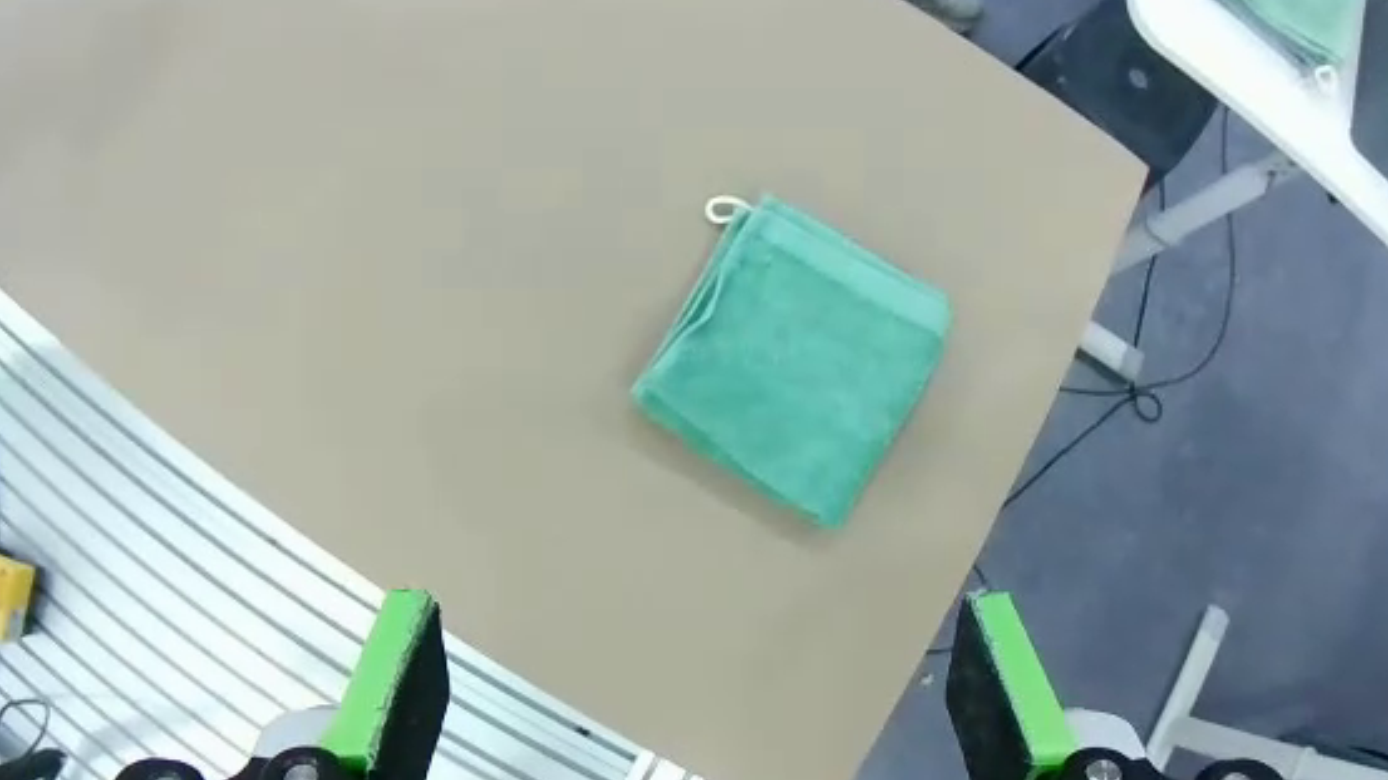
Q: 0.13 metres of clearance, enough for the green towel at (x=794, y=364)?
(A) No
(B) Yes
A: A
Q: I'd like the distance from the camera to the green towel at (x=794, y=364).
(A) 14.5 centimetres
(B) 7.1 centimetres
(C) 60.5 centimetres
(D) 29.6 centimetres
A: C
